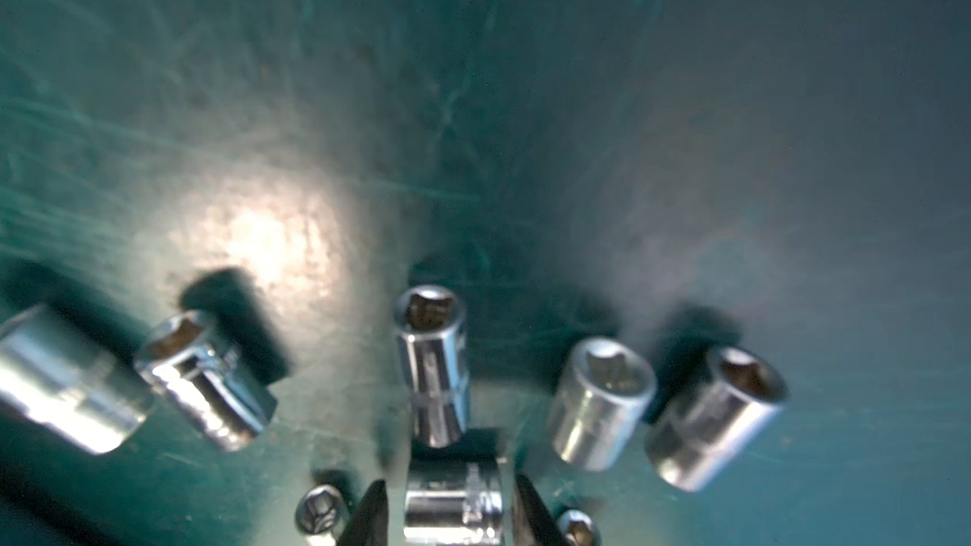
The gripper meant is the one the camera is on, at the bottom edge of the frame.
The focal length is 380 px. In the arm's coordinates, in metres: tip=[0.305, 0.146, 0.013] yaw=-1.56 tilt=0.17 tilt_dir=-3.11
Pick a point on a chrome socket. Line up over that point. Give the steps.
Chrome socket: at (452, 504)
Spot straight below the gripper: (442, 519)
Gap right in the picture ~ 0.002 m
Gap up in the picture ~ 0.015 m
Picture right, in the arm's axes = (cos(yaw), sin(yaw)) = (cos(-1.56), sin(-1.56)) = (0.011, -1.000)
Picture up, in the arm's axes = (-sin(yaw), cos(yaw)) = (1.000, 0.011)
Move = gap right * picture right + gap up * picture up = 0.002 * (0.011, -1.000) + 0.015 * (1.000, 0.011) = (0.015, -0.002) m
Target = tip + move = (0.305, 0.146) + (0.015, -0.002) = (0.320, 0.144) m
Length of the move = sqrt(0.015**2 + (-0.002)**2) = 0.015 m
Lined up to begin with (within 0.02 m)? 0.015 < 0.02, so yes
